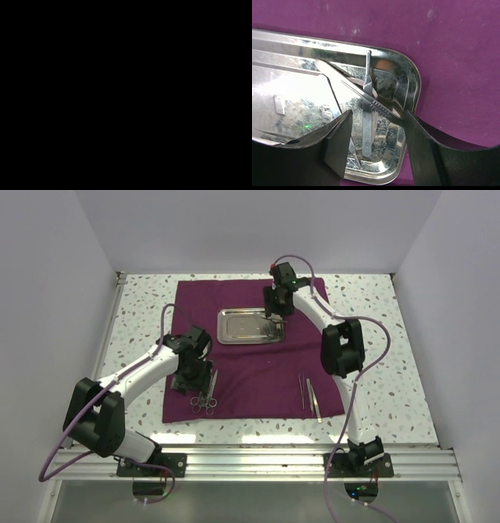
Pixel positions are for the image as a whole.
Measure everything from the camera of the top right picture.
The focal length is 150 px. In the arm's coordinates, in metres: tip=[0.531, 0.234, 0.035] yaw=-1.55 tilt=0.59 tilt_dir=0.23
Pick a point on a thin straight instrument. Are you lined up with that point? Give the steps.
Thin straight instrument: pixel (367, 116)
Spot straight below the gripper: (379, 109)
Gap right in the image ≈ -0.013 m
Gap up in the image ≈ -0.011 m
Image right, in the arm's axes = (cos(yaw), sin(yaw)) = (cos(-1.55), sin(-1.55)) = (0.021, -1.000)
Image up, in the arm's axes = (-sin(yaw), cos(yaw)) = (1.000, 0.021)
Move = gap right × image right + gap up × image up = -0.013 × (0.021, -1.000) + (-0.011) × (1.000, 0.021) = (-0.011, 0.013) m
New position = tip + move = (0.531, 0.234) + (-0.011, 0.013) = (0.520, 0.247) m
Distance to move = √((-0.011)² + 0.013²) = 0.017 m
Lined up (within 0.02 m)? 0.017 < 0.02, so yes
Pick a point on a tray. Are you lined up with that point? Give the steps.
Tray: pixel (415, 77)
Spot straight below the gripper: (379, 109)
Gap right in the image ≈ 0.035 m
Gap up in the image ≈ 0.034 m
Image right, in the arm's axes = (cos(yaw), sin(yaw)) = (cos(-1.55), sin(-1.55)) = (0.021, -1.000)
Image up, in the arm's axes = (-sin(yaw), cos(yaw)) = (1.000, 0.021)
Move = gap right × image right + gap up × image up = 0.035 × (0.021, -1.000) + 0.034 × (1.000, 0.021) = (0.035, -0.034) m
New position = tip + move = (0.531, 0.234) + (0.035, -0.034) = (0.566, 0.200) m
Distance to move = √(0.035² + (-0.034)²) = 0.049 m
Lined up (within 0.02 m)? 0.049 ≥ 0.02, so no
